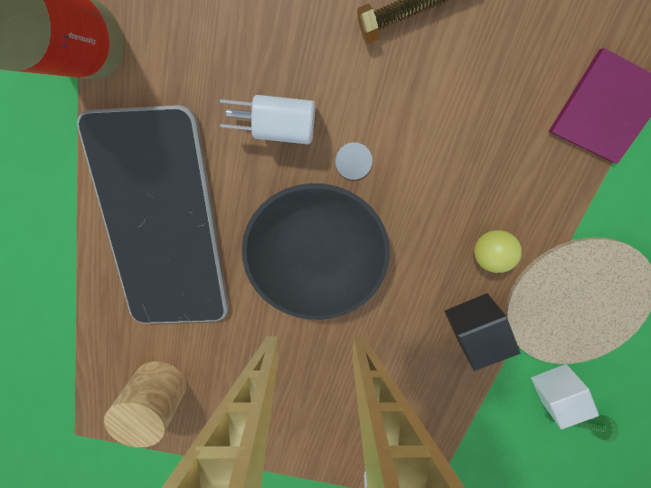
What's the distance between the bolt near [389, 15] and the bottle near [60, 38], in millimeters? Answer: 157 mm.
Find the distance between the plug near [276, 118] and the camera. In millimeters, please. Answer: 191 mm.
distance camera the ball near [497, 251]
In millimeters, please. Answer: 223 mm.
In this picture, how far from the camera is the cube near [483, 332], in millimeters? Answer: 236 mm.
